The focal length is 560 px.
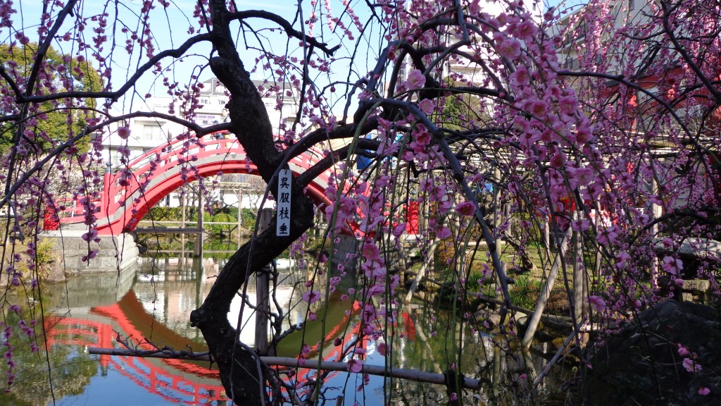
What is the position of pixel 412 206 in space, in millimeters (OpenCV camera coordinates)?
(293, 18, 3137)

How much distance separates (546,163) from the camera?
1.66 m

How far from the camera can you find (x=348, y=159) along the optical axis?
2.73ft

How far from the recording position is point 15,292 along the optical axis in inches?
278

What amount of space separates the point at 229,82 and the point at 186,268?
902cm

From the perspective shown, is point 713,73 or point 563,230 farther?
point 713,73

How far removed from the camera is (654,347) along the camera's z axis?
284 cm

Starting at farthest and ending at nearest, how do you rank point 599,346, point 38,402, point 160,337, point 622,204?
point 160,337 > point 38,402 > point 599,346 > point 622,204

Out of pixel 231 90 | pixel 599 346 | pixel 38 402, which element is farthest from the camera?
pixel 38 402

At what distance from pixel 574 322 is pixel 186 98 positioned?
2.43m

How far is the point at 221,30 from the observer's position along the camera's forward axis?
220 centimetres

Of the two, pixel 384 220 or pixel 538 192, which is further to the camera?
pixel 538 192

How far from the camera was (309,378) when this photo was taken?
2051 mm

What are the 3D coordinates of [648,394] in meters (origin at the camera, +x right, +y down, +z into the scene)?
(1.41, 0.93, 2.74)

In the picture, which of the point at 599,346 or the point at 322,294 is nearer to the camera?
the point at 599,346

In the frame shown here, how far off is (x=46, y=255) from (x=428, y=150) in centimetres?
803

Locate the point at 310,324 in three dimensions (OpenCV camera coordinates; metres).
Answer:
(-0.61, 1.46, 6.77)

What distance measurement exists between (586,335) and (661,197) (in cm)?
404

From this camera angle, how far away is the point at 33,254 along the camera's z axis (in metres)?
2.34

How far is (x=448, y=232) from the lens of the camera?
1.12 m

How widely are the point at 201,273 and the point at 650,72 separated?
27.8 ft

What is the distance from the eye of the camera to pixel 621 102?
2760 mm

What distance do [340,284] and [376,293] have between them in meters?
8.61
